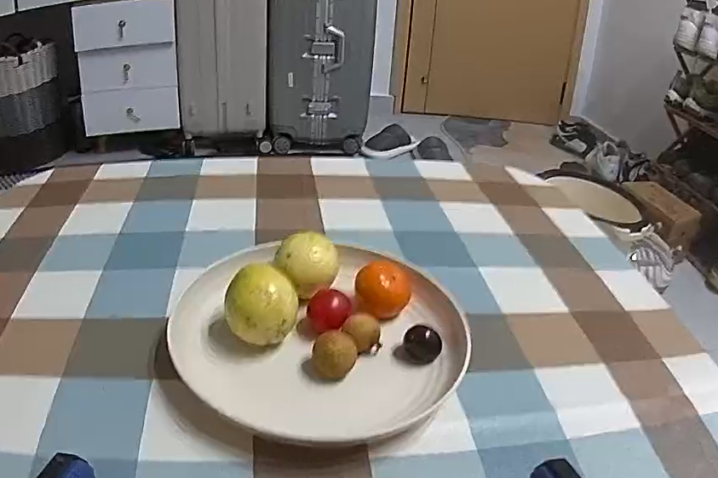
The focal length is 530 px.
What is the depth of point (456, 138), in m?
2.140
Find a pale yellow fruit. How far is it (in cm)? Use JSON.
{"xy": [261, 298], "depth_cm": 34.8}
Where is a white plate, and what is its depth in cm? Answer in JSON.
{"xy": [266, 390], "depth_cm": 34.1}
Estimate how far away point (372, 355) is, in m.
0.373
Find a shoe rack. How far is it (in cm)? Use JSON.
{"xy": [682, 117], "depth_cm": 139.4}
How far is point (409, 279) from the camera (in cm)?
41.5
